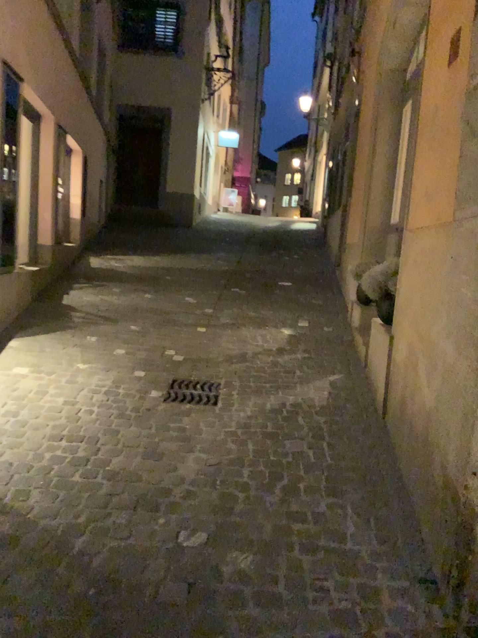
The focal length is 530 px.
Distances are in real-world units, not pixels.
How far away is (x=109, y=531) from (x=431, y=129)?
233cm

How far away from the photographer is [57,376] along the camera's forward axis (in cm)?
369

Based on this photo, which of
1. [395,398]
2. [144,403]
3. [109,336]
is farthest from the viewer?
[109,336]

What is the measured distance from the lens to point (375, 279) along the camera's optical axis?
3.92m

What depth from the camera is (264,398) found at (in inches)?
142

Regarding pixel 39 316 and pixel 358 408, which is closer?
pixel 358 408

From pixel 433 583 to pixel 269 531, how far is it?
655 mm

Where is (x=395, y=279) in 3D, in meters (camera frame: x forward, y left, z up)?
(3.31, -0.99, 0.20)

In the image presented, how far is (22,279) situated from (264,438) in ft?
9.99

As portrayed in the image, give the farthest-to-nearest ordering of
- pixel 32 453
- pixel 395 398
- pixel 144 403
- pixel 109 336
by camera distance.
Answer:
pixel 109 336
pixel 144 403
pixel 395 398
pixel 32 453

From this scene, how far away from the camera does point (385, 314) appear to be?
139 inches

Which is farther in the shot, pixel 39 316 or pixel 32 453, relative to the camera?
pixel 39 316

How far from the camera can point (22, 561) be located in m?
1.95

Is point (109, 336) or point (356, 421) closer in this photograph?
point (356, 421)

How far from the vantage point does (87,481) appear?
2484 millimetres

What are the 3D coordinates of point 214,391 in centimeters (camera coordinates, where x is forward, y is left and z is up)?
(370, 17, -55)

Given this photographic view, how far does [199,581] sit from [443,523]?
3.03ft

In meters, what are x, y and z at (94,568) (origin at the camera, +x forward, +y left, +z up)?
(1.94, 0.53, -0.94)

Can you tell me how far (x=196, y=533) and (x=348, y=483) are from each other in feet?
2.78

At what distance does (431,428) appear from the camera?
7.34ft

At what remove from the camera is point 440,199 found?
256cm

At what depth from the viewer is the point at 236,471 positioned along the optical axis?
268cm

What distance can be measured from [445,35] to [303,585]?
246 cm
